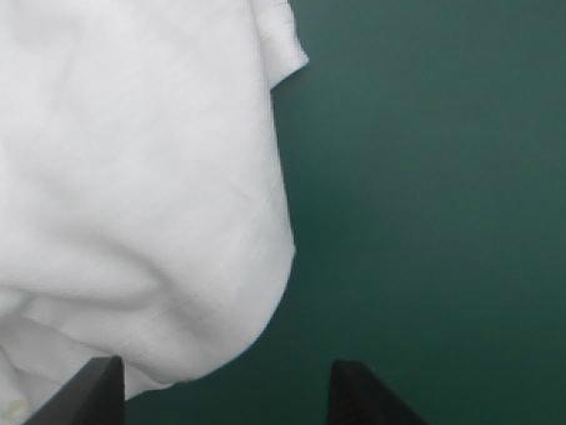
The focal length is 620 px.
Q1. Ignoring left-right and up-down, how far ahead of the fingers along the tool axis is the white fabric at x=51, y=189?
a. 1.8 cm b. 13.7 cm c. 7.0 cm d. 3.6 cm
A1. c

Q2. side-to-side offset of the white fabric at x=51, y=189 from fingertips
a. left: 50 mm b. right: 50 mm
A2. a

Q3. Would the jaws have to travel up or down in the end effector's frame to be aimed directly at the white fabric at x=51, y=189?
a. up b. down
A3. a

